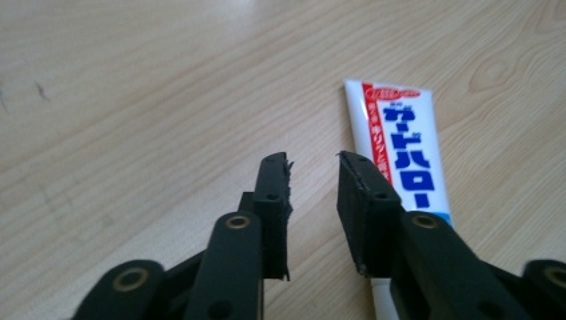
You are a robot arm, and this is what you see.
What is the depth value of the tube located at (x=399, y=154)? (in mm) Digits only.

153

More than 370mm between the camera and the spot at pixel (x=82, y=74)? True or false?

false

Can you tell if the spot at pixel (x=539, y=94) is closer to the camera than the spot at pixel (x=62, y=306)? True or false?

false

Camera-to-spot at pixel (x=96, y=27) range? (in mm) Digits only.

204

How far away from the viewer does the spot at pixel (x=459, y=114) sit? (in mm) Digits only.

197

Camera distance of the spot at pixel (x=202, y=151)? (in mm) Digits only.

172

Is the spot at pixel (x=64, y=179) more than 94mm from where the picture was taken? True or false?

true

